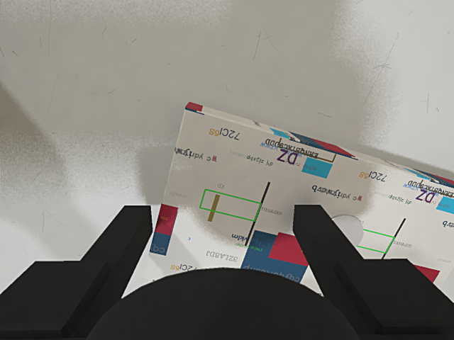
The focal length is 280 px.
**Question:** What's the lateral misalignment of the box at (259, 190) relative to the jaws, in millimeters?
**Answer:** 19 right

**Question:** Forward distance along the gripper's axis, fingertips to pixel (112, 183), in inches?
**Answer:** 0.9

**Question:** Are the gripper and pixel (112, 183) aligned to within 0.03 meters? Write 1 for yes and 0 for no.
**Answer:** 0

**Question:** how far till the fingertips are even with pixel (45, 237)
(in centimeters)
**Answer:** 2.2

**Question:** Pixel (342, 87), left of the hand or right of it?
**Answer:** right

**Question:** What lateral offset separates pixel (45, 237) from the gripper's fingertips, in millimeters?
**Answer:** 112 left

